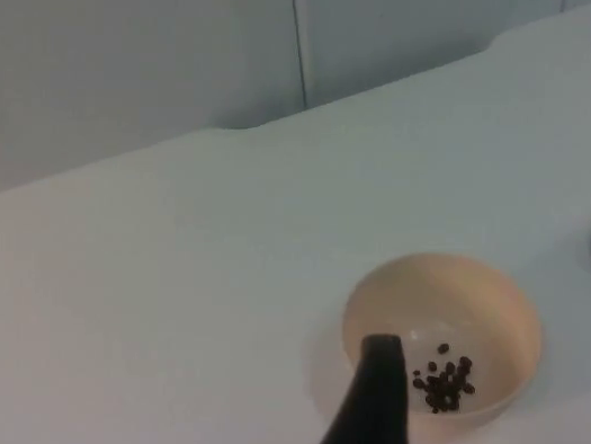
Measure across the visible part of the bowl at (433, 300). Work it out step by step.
True size ≈ 13.7 cm
Opposite edges: (371, 273), (517, 393)
Size in the image = sqrt((517 - 371)^2 + (393 - 273)^2) = 189 px
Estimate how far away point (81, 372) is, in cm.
56.2
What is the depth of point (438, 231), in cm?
66.4
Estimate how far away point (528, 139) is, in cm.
76.7
